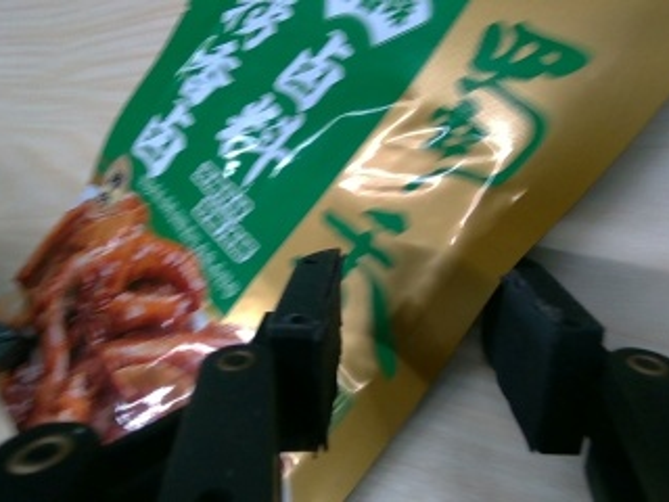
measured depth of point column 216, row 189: 14 centimeters
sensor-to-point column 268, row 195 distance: 13 centimeters
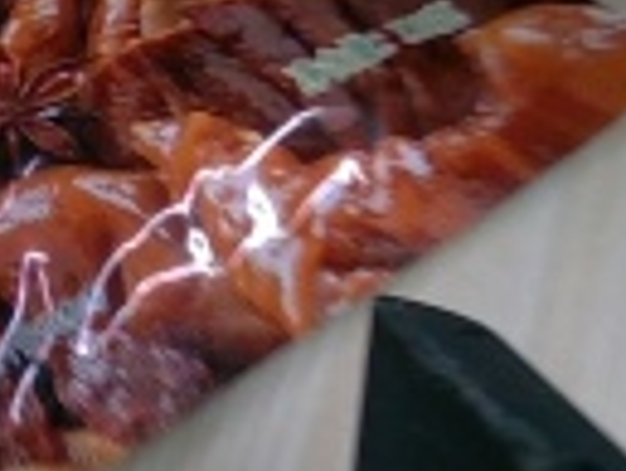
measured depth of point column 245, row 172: 17 centimeters
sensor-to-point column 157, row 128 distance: 17 centimeters
